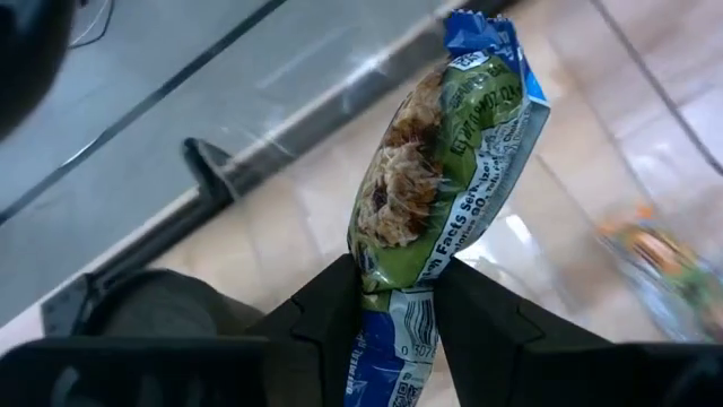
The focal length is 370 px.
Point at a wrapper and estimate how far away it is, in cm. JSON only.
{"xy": [465, 126], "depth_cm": 7.6}
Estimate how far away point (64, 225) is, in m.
1.88
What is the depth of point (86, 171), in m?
1.94
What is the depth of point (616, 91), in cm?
26.3
